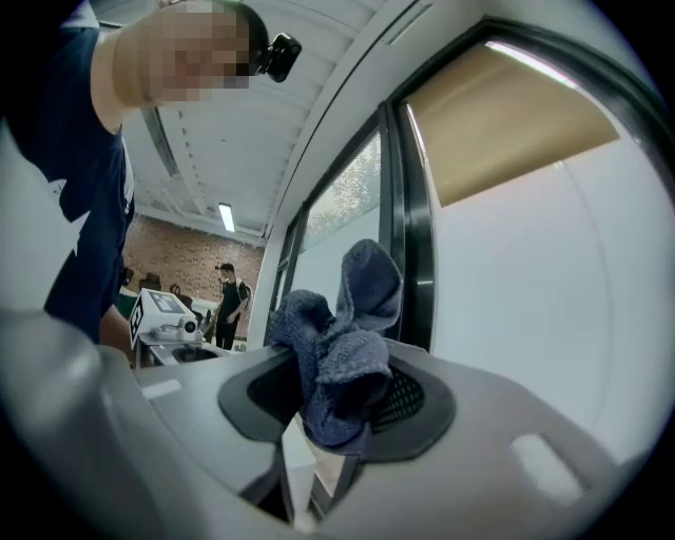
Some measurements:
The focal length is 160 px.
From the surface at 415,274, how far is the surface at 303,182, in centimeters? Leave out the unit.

188.8

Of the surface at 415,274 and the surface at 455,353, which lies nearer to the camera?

surface at 455,353

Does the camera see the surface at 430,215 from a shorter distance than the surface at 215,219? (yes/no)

Yes

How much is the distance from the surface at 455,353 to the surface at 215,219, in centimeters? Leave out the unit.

456.4

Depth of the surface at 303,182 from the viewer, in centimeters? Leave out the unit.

186.6

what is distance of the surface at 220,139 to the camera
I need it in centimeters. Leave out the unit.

131.8

